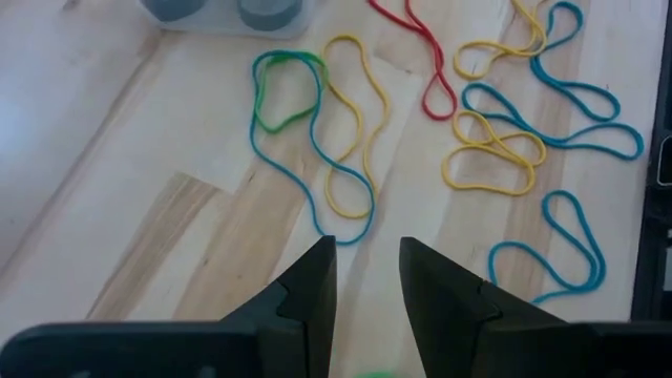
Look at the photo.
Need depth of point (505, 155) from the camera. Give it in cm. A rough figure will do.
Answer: Approx. 25 cm
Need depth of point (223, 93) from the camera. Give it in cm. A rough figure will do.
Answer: Approx. 24 cm
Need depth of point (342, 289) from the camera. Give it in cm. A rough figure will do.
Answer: Approx. 21 cm
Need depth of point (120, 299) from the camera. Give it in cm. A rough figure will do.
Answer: Approx. 20 cm
